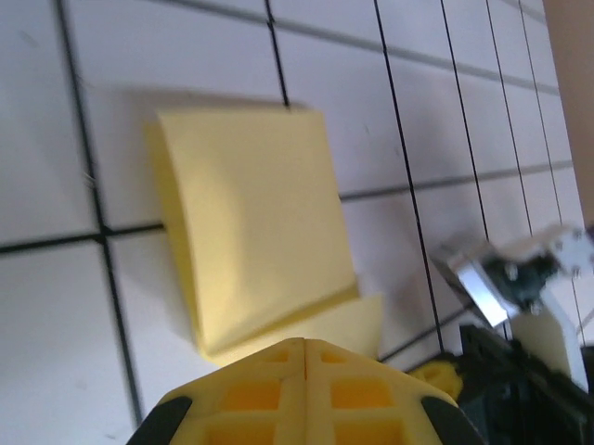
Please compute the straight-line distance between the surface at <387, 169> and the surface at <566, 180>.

38 centimetres

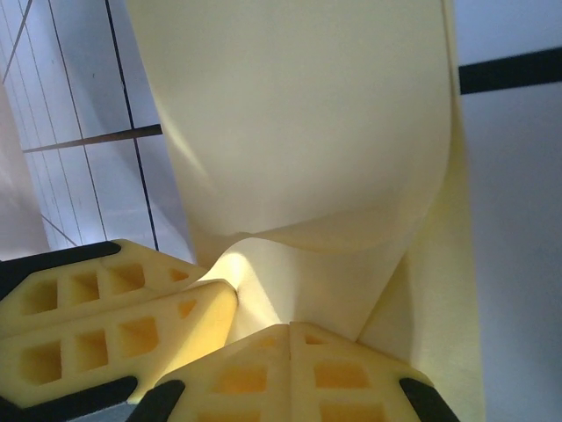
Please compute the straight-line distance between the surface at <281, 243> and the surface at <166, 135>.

6 centimetres

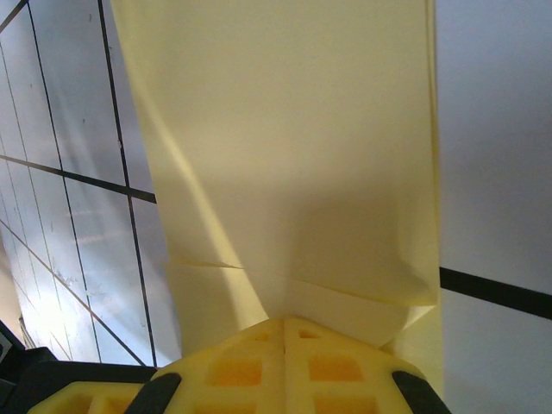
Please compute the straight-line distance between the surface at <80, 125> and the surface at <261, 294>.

14 centimetres

